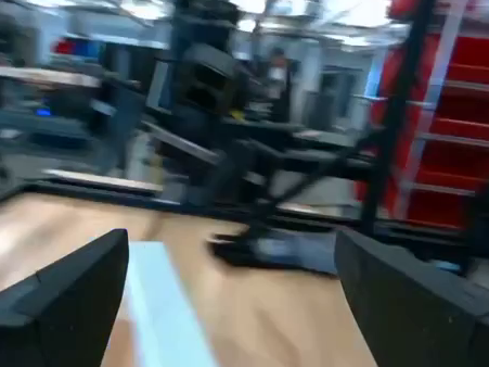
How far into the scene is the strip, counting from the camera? 45.4 cm or so.
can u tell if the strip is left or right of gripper Left for the strip.
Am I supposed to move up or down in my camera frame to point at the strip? Shift down.
